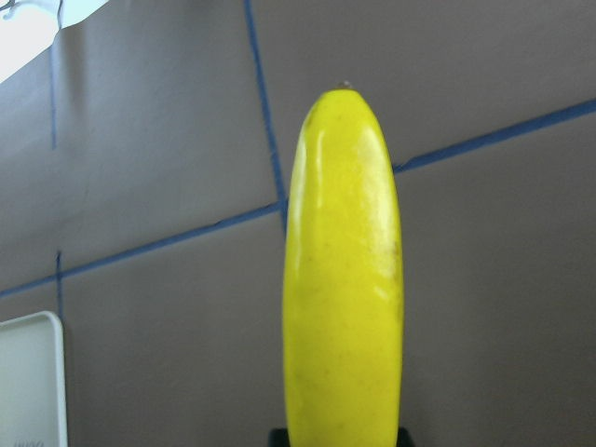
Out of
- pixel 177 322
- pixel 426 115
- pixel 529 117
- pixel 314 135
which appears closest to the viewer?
pixel 314 135

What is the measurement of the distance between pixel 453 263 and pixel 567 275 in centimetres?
8.1

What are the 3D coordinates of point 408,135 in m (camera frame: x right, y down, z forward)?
(0.100, -0.079, 0.394)

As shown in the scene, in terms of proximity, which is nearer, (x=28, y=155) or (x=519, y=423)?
(x=519, y=423)

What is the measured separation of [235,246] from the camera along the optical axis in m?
0.477

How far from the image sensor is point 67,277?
62.5 centimetres

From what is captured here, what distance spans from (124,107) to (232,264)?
300 millimetres

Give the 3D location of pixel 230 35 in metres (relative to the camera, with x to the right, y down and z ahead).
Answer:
(-0.083, -0.225, 0.521)

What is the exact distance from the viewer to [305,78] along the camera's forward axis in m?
0.458

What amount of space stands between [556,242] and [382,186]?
0.828 ft

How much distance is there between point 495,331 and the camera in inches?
13.31

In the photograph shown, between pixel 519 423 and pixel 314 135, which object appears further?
pixel 519 423

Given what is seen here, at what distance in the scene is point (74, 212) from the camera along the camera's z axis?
0.636 m

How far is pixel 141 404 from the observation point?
1.706ft

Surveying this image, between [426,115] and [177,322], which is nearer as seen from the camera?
[426,115]

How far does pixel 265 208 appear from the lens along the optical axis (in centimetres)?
46.3

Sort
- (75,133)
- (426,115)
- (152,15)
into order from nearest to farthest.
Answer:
1. (426,115)
2. (152,15)
3. (75,133)

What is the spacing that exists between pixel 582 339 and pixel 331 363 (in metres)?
0.272

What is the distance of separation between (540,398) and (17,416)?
0.707m

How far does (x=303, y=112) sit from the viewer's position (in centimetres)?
45.5

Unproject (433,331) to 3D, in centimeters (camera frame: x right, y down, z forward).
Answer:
(11.3, 9.2, 36.1)

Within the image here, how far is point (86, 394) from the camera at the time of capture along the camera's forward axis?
57.4 centimetres

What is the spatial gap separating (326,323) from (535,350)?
269mm
